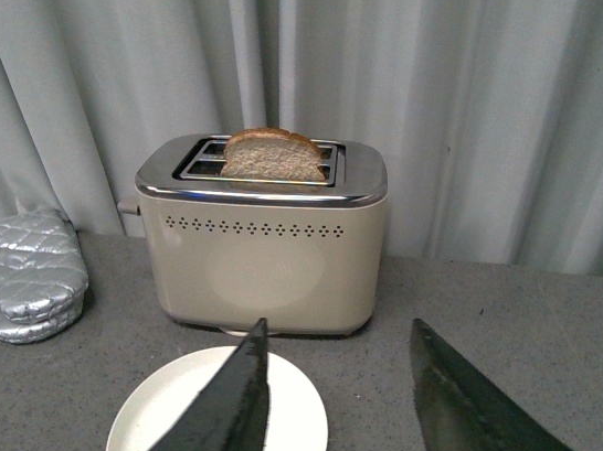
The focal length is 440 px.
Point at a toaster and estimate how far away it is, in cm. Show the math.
Location: (285, 253)
Edge pixels: (145, 228), (381, 241)
Size in the image = √((381 − 145)² + (241 − 228)²) = 236 px
Actual size ≈ 23.6 cm
Depth = focal length × actual size ÷ size in the image = 440 × 23.6 ÷ 236 = 44.0 cm
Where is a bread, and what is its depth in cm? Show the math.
Location: (257, 153)
Edge pixels: (224, 152), (320, 156)
Size in the image = √((320 − 224)² + (156 − 152)²) = 96 px
Actual size ≈ 9.0 cm
Depth = focal length × actual size ÷ size in the image = 440 × 9.0 ÷ 96 = 41.2 cm
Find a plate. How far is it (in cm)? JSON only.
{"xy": [297, 427], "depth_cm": 39.3}
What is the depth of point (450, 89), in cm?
54.7
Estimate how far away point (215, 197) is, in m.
0.40
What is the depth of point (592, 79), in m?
0.51
